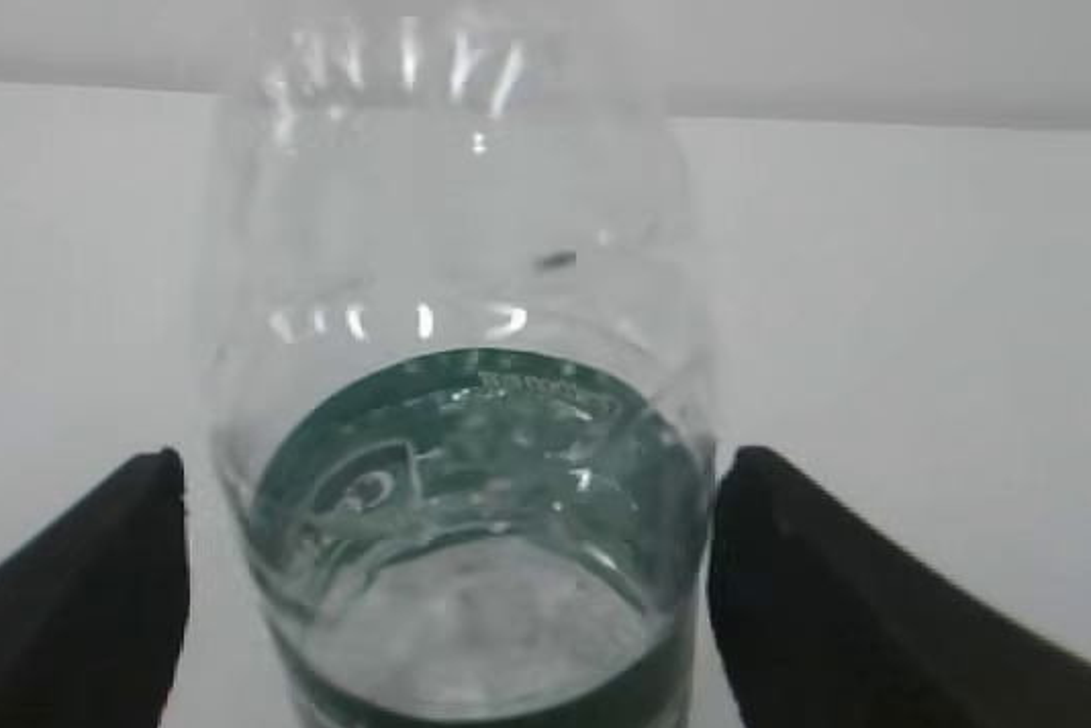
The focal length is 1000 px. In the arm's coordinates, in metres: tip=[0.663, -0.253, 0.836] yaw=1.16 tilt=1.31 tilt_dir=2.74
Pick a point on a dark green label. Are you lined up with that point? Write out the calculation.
Dark green label: pixel (466, 722)
Spot straight below the gripper: below the picture
Gap right in the picture ≈ 0.002 m
Gap up in the picture ≈ -0.024 m (measured in the arm's xy plane; from this camera angle, the point appears above the landing spot)
Picture right, in the arm's axes = (cos(yaw), sin(yaw)) = (cos(1.16), sin(1.16)) = (0.399, 0.917)
Picture up, in the arm's axes = (-sin(yaw), cos(yaw)) = (-0.917, 0.399)
Move = gap right × picture right + gap up × picture up = 0.002 × (0.399, 0.917) + (-0.024) × (-0.917, 0.399) = (0.023, -0.008) m
Target = tip + move = (0.663, -0.253) + (0.023, -0.008) = (0.686, -0.261) m
Length of the move = √(0.023² + (-0.008)²) = 0.024 m
Lined up (within 0.02 m)? 0.024 ≥ 0.02, so no
